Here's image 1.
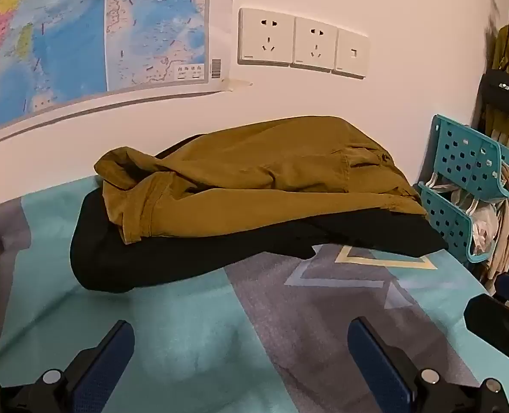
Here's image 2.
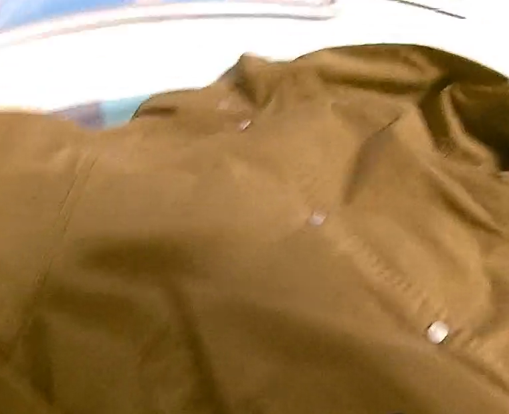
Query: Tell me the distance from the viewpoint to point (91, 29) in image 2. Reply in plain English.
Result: Around 40.1 cm.
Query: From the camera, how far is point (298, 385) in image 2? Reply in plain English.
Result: It's about 20.4 cm away.
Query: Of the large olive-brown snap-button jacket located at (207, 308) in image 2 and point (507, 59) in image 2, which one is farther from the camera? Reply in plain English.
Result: That's point (507, 59) in image 2.
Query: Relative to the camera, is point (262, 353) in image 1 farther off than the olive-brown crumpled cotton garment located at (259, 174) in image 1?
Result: no
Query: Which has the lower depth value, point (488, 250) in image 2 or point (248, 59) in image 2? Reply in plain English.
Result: It's point (488, 250) in image 2.
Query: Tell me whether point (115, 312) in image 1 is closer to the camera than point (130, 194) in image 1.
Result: yes
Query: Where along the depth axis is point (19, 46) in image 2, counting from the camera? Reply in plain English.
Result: The camera is 37.1 cm from point (19, 46) in image 2.
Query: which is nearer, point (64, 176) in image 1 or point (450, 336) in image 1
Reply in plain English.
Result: Point (450, 336) in image 1 is closer to the camera.
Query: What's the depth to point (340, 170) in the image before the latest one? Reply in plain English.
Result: The camera is 30.6 cm from point (340, 170) in the image before the latest one.
